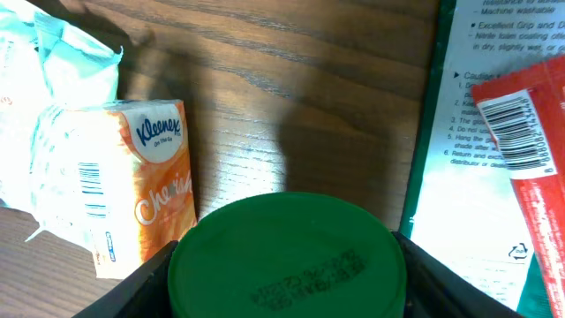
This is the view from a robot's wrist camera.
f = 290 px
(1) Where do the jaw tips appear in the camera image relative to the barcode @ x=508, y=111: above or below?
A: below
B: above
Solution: A
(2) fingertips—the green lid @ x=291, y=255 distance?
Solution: 2.0 centimeters
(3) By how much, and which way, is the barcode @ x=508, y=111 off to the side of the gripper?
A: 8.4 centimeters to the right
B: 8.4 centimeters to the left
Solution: A
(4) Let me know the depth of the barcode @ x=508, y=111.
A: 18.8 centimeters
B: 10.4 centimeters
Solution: B
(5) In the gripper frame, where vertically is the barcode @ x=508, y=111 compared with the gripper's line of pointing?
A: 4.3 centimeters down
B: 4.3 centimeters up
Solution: B
